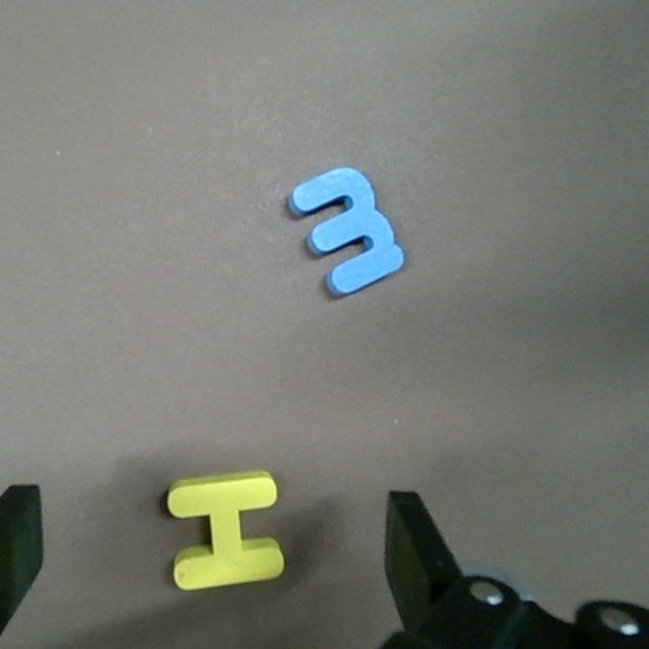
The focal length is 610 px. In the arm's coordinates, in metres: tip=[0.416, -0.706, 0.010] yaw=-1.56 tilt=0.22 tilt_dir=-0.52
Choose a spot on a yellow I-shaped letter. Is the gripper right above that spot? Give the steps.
Yellow I-shaped letter: pixel (228, 561)
Going straight down, the gripper lands at: (212, 511)
Gap right in the picture ≈ 0.005 m
Gap up in the picture ≈ -0.014 m
Picture right, in the arm's axes = (cos(yaw), sin(yaw)) = (cos(-1.56), sin(-1.56)) = (0.011, -1.000)
Picture up, in the arm's axes = (-sin(yaw), cos(yaw)) = (1.000, 0.011)
Move = gap right * picture right + gap up * picture up = 0.005 * (0.011, -1.000) + (-0.014) * (1.000, 0.011) = (-0.014, -0.005) m
Goal = tip + move = (0.416, -0.706) + (-0.014, -0.005) = (0.402, -0.711) m
Distance to move = sqrt((-0.014)^2 + (-0.005)^2) = 0.015 m
Lined up (within 0.02 m)? 0.015 < 0.02, so yes
